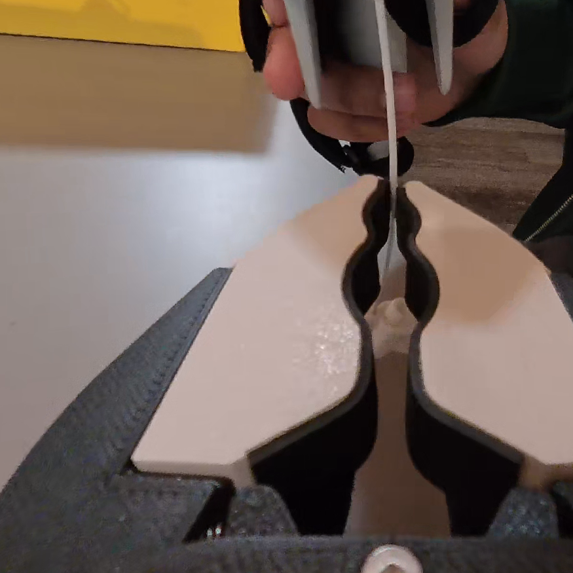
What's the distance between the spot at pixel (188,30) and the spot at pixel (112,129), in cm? 11.8 cm
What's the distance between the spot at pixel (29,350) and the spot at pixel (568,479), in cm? 20.9 cm
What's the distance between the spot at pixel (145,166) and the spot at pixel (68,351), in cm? 12.1 cm
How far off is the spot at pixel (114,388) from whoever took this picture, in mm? 83 mm
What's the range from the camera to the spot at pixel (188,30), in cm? 39.2 cm
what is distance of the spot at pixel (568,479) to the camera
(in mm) 60 mm
